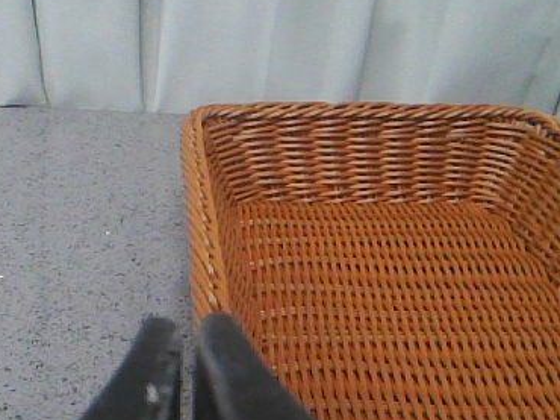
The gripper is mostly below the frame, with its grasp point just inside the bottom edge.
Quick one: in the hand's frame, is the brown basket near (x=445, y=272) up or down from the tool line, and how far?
0.114 m down
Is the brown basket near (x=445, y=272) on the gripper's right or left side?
right
